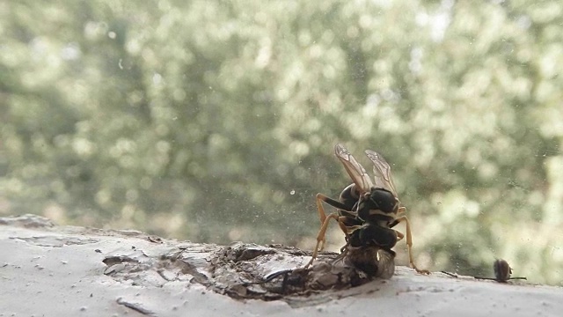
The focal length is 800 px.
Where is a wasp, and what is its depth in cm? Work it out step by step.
Pixel: (366, 214)
Opposite edges: (343, 146), (380, 273)
Span in the image = sqrt((380 - 343)^2 + (273 - 146)^2) = 132 px
Real span: about 1.1 cm
Distance = focal length * real span / span in the image = 800 * 1.1 / 132 = 6.7 cm
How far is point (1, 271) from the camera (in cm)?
6.9
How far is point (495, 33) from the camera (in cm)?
9.0
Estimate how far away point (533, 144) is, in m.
0.087
